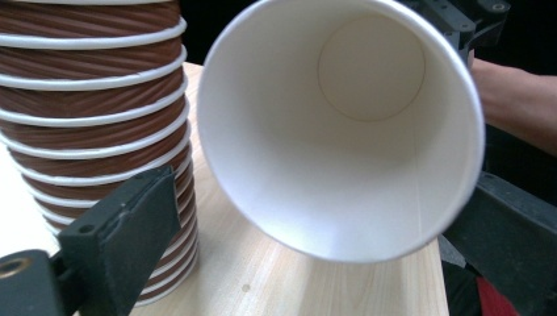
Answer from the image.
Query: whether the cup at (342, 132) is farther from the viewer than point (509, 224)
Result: Yep
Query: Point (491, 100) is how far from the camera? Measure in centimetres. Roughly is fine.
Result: About 26 centimetres
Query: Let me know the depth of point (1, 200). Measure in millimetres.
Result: About 253 millimetres
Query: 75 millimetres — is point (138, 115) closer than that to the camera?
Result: Nope
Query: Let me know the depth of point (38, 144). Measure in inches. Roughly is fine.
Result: About 5 inches
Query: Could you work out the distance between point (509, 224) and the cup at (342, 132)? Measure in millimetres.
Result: About 100 millimetres
